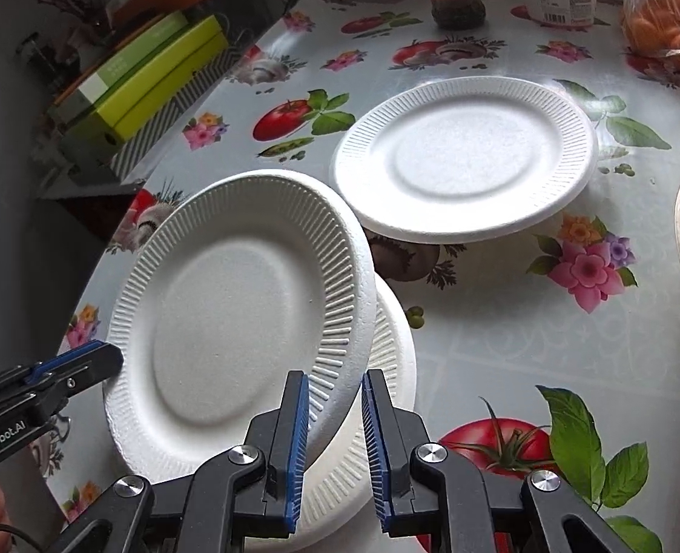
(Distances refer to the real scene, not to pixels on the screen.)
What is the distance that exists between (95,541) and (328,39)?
565 millimetres

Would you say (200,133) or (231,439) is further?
(200,133)

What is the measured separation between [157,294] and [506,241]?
200 mm

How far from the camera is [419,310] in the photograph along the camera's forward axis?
180 millimetres

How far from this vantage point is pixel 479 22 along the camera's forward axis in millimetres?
338

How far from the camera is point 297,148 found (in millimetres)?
304

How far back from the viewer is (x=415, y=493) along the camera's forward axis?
69 mm

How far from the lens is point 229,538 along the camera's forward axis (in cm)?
5.2

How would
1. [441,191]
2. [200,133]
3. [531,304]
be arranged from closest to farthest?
[531,304] < [441,191] < [200,133]

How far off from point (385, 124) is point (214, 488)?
26.2cm

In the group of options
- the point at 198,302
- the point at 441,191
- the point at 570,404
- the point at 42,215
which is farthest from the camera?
the point at 42,215

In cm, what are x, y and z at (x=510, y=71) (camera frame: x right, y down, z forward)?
(15.0, -18.0, 26.7)

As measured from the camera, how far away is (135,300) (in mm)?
202

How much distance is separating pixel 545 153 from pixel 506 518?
7.86 inches

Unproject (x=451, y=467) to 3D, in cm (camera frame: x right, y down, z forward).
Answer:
(2.5, 4.1, 7.1)

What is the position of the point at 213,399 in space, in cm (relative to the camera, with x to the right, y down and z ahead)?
(-5.7, 5.5, 15.5)

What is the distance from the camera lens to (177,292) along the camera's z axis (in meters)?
0.200

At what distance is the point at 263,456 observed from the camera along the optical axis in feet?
0.252

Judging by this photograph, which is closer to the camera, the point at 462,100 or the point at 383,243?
the point at 383,243

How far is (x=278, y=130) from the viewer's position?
0.336 metres

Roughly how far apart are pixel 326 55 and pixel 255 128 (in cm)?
15.8

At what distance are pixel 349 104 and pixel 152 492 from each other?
0.330m

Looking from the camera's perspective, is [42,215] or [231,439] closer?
[231,439]
